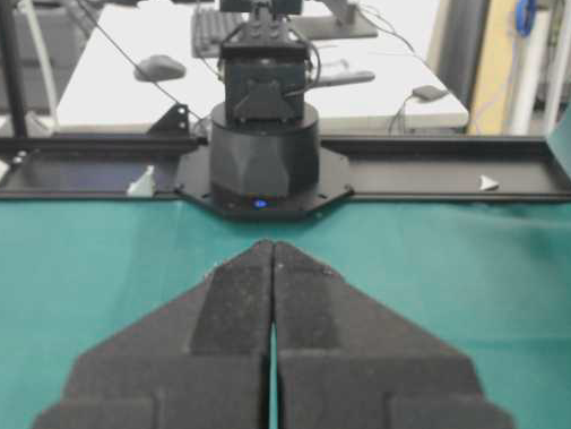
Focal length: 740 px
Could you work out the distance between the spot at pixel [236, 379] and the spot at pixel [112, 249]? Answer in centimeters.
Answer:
about 66.5 centimeters
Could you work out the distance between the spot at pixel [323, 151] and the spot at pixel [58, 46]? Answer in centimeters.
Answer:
about 249.6 centimeters
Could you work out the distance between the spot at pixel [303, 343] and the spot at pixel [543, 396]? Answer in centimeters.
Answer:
about 50.8 centimeters
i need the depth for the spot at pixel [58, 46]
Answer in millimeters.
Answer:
about 3113 millimeters
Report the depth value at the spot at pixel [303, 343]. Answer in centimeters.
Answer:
about 10.2 centimeters
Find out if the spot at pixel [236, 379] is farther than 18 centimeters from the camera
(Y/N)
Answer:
N
